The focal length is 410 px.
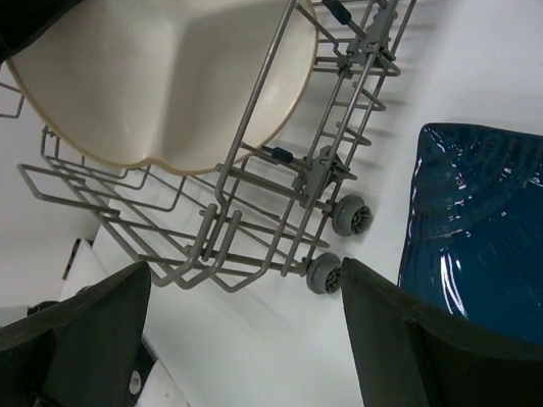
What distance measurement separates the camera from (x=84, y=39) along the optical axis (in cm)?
24.8

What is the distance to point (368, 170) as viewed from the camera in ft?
1.172

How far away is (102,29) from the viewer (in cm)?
25.2

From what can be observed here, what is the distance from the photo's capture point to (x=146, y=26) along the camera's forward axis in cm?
26.0

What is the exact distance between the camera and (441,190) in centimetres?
27.6

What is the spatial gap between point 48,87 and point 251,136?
0.139 m

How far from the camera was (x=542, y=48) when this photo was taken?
282 millimetres

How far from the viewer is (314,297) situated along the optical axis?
36.2 centimetres

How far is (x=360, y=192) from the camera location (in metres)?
0.357

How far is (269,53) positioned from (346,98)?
6.75 inches

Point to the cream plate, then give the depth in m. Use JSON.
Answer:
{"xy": [164, 60], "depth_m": 0.267}

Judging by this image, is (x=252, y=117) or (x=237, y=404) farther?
(x=237, y=404)

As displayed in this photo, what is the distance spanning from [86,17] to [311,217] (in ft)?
0.778

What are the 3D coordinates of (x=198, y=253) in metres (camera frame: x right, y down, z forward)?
(-0.044, 0.030, 0.240)

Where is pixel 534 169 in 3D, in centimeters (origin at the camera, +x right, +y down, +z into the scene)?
(15.4, -2.0, 23.9)

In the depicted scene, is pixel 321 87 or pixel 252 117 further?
pixel 321 87

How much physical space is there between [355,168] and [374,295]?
27.2 cm

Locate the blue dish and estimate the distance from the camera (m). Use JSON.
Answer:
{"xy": [502, 234], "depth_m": 0.245}

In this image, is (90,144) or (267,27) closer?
(90,144)
